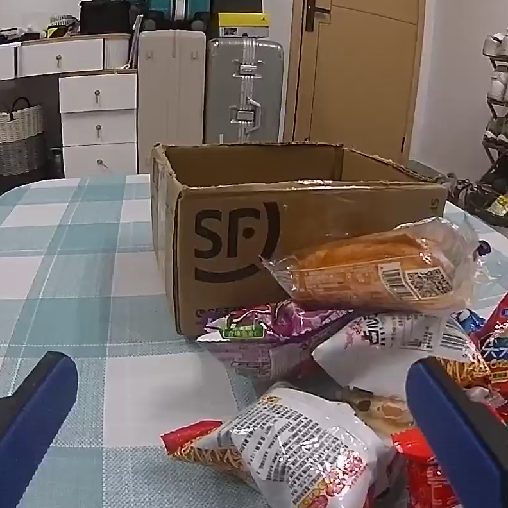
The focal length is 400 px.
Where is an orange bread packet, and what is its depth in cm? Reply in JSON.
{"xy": [374, 271], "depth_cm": 21.9}
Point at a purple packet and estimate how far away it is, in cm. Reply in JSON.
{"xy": [272, 329], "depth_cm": 26.9}
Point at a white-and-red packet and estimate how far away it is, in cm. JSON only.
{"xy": [304, 457], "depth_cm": 16.9}
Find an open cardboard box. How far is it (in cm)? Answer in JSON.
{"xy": [304, 226], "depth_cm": 29.9}
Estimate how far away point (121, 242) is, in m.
0.493
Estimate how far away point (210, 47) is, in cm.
220.0
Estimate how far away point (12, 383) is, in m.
0.260
